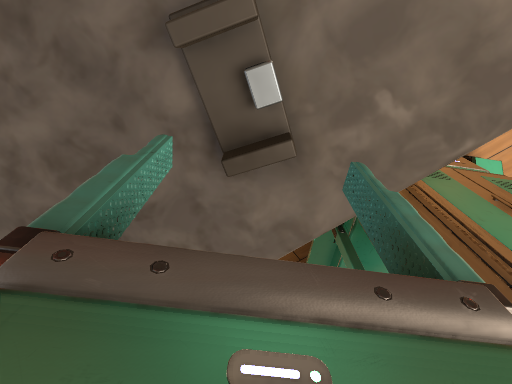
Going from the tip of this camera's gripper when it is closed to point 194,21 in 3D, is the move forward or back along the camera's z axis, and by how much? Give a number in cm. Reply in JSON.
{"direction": "back", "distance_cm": 2.6}

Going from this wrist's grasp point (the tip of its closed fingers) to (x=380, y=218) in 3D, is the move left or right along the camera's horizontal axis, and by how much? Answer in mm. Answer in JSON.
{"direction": "right", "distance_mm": 64}

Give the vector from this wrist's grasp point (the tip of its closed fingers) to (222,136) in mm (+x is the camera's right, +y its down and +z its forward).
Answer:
(-32, -26, 31)

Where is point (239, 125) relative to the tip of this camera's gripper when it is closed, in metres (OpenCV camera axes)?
(-0.017, -0.035, 0.026)

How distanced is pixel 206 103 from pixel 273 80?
2.26 inches

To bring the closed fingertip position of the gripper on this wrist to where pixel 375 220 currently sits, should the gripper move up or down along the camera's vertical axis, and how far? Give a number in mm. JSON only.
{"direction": "down", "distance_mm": 36}

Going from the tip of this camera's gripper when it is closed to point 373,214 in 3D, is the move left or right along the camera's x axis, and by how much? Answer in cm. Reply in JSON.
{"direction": "right", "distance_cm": 6.3}

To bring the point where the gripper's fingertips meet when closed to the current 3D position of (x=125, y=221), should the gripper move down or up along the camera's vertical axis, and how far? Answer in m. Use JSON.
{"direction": "down", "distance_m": 0.035}

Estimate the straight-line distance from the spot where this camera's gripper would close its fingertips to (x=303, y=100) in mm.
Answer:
71

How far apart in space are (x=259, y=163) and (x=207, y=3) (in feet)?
0.386

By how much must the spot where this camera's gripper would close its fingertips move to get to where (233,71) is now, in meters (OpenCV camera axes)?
(-0.021, -0.071, 0.007)

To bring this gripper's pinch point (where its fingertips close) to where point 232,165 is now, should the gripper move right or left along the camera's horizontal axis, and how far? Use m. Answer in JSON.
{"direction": "left", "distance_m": 0.022}

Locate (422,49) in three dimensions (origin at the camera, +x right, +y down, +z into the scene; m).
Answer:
(0.128, -0.109, 0.215)

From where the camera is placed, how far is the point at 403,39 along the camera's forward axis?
0.697ft

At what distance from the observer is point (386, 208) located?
147 millimetres

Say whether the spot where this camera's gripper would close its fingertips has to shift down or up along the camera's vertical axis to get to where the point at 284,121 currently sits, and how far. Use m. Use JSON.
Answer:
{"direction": "up", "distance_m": 0.037}

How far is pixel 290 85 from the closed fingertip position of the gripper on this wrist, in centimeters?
7.3

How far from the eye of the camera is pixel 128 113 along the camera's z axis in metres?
0.240

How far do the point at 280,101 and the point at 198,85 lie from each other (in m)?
0.066

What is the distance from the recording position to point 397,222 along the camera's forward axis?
135 millimetres
